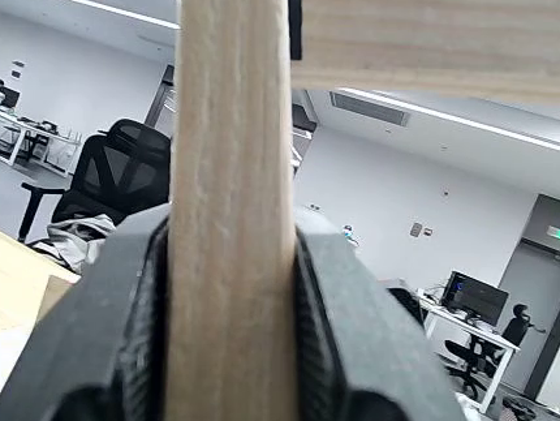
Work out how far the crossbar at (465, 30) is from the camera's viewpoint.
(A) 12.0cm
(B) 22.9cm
A
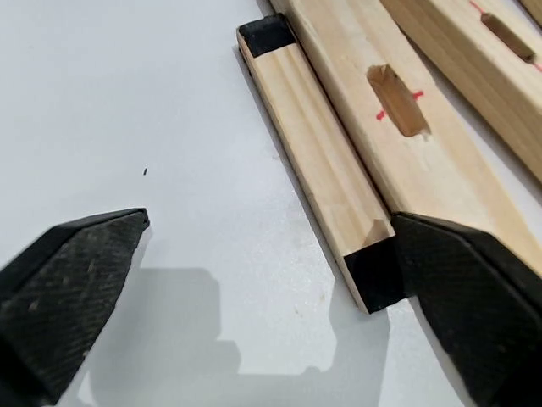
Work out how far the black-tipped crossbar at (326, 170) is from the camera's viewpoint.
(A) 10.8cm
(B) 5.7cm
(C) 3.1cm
A
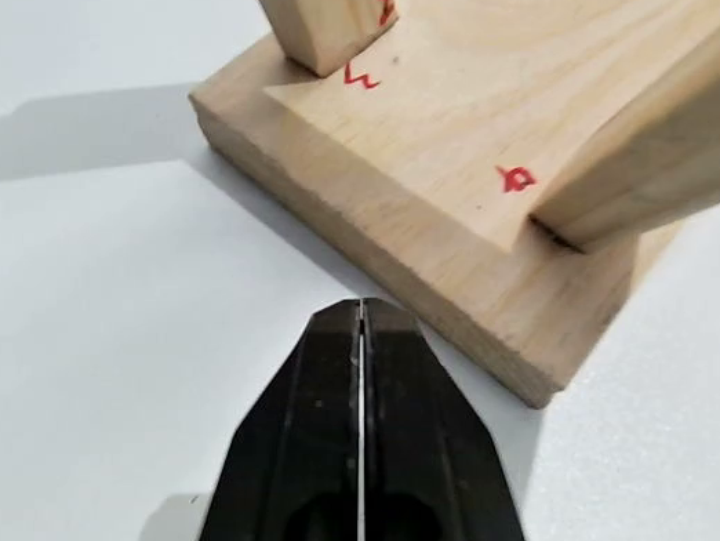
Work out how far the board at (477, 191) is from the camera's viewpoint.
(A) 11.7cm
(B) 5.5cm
A
